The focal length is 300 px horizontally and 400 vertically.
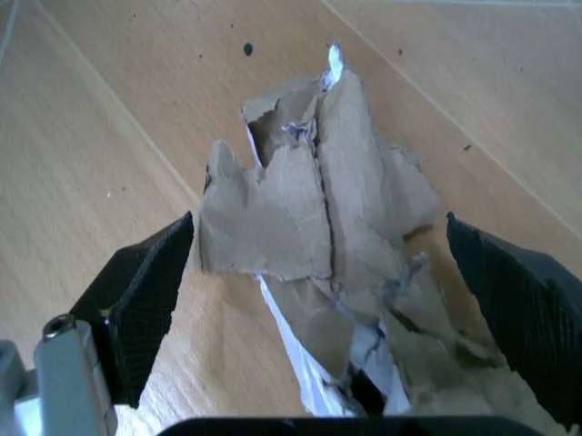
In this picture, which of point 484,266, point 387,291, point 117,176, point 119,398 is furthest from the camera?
point 117,176

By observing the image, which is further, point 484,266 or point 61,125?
point 61,125

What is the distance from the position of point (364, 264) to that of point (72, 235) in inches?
6.60

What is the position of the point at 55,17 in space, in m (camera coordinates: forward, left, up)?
(0.220, 0.175, 0.114)

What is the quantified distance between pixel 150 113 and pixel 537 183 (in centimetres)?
26.1

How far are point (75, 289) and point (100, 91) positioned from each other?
104 mm

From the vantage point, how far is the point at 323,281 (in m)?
0.122

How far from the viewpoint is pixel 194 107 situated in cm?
19.9

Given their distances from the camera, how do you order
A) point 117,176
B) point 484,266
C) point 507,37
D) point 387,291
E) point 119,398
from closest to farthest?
point 119,398 → point 484,266 → point 387,291 → point 117,176 → point 507,37

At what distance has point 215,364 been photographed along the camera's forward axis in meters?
0.155

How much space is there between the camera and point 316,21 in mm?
223

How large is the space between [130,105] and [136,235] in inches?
2.84

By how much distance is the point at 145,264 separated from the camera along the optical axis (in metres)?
0.084

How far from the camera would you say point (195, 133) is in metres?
0.193

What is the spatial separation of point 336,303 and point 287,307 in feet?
0.065

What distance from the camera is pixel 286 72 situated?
209 mm

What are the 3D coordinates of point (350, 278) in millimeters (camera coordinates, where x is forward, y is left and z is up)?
(124, -26, -18)

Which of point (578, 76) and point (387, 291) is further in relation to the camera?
point (578, 76)

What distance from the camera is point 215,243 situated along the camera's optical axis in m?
0.125

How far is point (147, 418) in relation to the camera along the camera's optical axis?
0.147m

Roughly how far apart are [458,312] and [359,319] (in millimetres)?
82

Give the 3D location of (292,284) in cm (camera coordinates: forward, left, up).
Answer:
(12.2, -0.2, -2.0)
